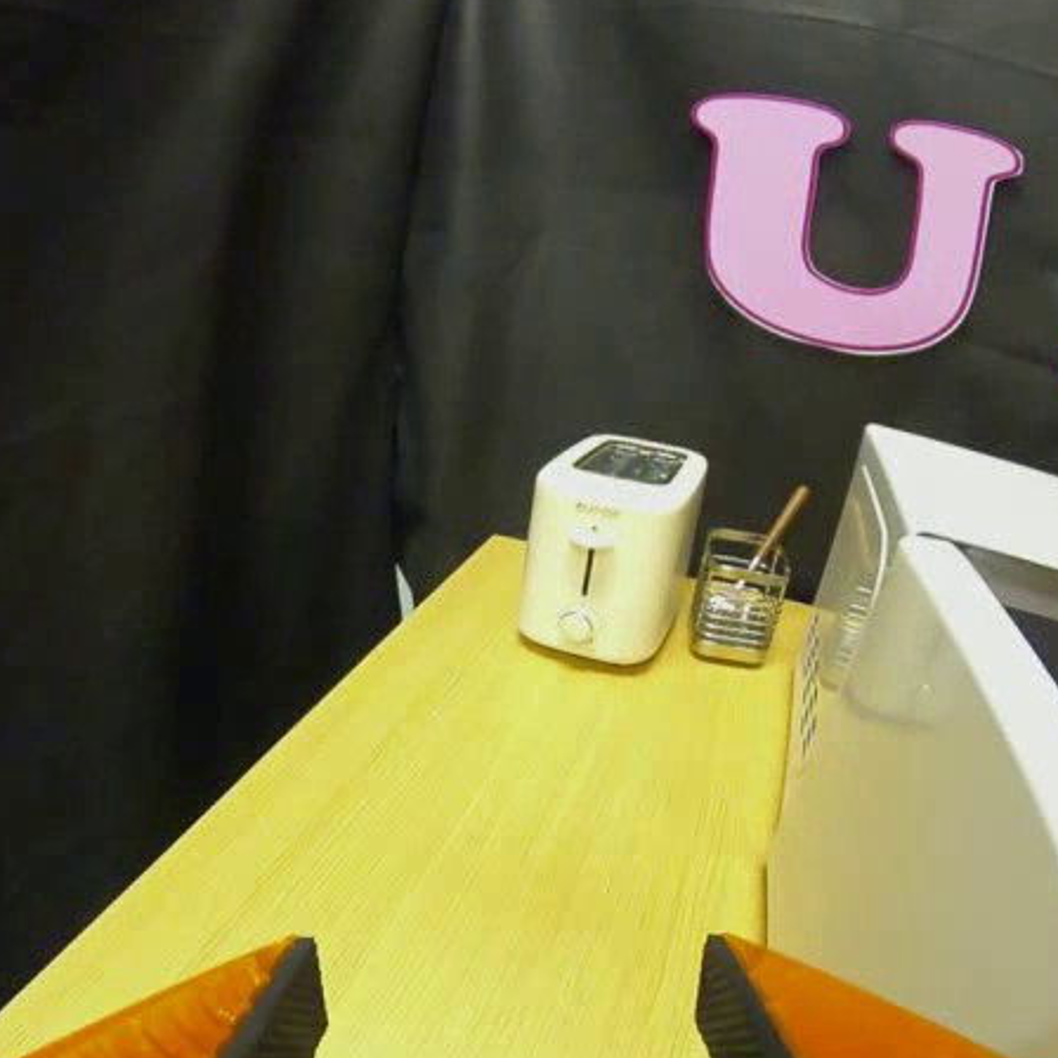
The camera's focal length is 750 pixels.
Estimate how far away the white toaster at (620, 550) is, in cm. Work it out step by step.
Physical size ≈ 13.4 cm
Opposite edges: (528, 535), (686, 562)
Size in the image = √((686 - 528)² + (562 - 535)²) = 160 px
Depth = focal length × physical size / size in the image = 750 × 13.4 / 160 = 62.8 cm
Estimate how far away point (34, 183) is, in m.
0.334
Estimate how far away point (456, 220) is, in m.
0.723
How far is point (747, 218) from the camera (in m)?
0.653
